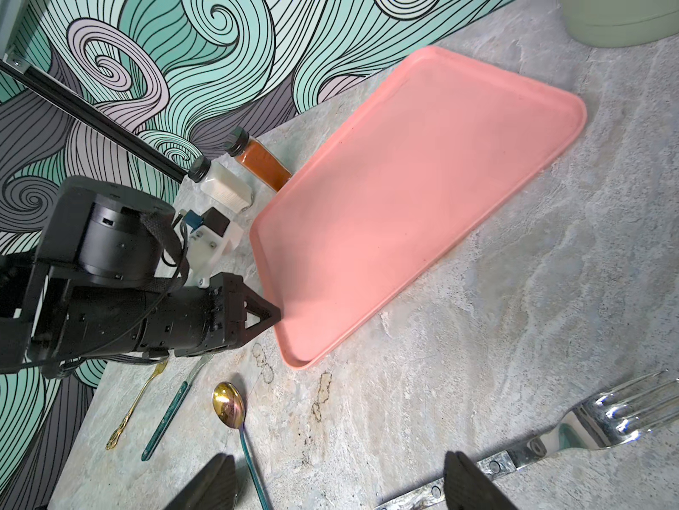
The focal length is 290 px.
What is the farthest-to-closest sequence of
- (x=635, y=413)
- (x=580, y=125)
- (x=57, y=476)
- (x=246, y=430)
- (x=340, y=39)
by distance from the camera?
(x=57, y=476)
(x=340, y=39)
(x=246, y=430)
(x=580, y=125)
(x=635, y=413)

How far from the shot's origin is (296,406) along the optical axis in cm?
30.5

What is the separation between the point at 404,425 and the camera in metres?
0.244

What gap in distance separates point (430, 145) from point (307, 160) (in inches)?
7.78

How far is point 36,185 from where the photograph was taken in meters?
0.618

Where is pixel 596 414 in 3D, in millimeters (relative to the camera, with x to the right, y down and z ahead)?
(163, 94, 184)

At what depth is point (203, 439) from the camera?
37.0 cm

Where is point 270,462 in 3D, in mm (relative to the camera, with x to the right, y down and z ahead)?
(-73, 206, 305)

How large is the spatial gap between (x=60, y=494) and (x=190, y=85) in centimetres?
77.5

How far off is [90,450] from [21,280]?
52.1 cm

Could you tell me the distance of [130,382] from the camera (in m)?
0.509

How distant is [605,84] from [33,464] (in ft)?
3.271

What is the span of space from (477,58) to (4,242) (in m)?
0.927

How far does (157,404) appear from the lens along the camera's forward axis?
0.443 meters

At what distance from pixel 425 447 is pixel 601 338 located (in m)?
0.145

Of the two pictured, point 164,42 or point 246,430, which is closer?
point 246,430

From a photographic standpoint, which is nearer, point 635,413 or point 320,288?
point 635,413

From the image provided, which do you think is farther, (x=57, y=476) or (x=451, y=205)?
(x=57, y=476)

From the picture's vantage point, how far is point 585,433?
0.607 feet

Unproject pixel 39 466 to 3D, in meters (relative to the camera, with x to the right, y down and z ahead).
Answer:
(-0.583, 0.382, 0.546)

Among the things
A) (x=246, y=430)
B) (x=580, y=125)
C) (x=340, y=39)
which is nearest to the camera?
(x=580, y=125)

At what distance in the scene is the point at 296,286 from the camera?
1.182 feet

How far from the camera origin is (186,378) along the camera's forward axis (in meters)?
0.416
